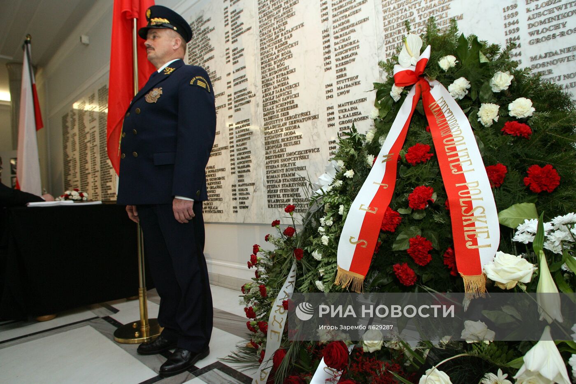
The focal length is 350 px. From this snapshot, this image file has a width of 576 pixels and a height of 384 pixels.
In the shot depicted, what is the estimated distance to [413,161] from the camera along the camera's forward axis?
43.8 inches

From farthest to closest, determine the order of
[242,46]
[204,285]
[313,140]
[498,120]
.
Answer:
[242,46] → [313,140] → [204,285] → [498,120]

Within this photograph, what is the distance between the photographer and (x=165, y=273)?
164cm

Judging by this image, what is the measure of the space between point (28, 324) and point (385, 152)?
2561 mm

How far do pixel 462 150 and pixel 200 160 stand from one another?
99 cm

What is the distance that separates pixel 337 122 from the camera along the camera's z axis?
209 centimetres

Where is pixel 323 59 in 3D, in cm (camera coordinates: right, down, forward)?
(22, -82, 217)

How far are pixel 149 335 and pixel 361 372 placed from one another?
134 centimetres

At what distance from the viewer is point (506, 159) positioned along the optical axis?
1.04 metres

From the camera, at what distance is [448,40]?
50.9 inches

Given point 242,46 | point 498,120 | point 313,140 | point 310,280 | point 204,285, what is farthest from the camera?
point 242,46

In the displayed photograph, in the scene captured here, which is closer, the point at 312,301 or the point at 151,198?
the point at 312,301

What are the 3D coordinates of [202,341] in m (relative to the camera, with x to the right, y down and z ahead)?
(-0.38, 0.66, 1.54)

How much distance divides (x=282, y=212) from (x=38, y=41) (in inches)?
256

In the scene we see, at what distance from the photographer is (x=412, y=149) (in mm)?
1121

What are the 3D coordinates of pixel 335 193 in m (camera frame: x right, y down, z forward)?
(0.18, 0.00, 1.34)

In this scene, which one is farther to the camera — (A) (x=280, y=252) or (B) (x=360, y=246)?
(A) (x=280, y=252)

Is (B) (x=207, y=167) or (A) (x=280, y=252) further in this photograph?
(B) (x=207, y=167)

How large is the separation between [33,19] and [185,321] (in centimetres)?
630

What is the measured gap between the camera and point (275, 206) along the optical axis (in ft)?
8.05

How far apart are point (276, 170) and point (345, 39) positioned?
94 cm

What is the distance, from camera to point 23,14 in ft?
17.9

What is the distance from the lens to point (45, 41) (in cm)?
627
